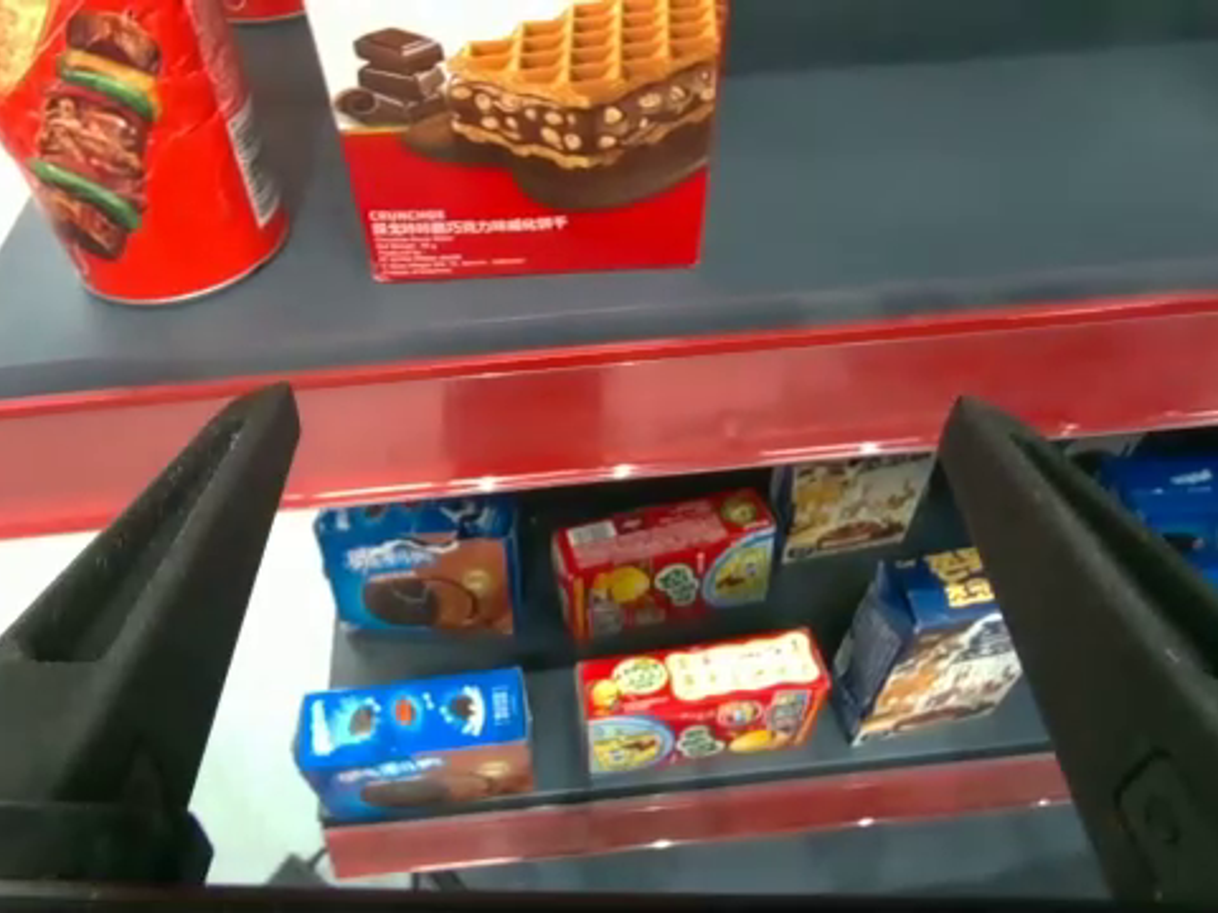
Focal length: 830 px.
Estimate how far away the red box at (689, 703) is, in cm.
48.6
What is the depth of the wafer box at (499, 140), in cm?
20.9
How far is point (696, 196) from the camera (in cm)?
22.4
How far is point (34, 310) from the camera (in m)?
0.241
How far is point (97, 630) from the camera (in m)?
0.086
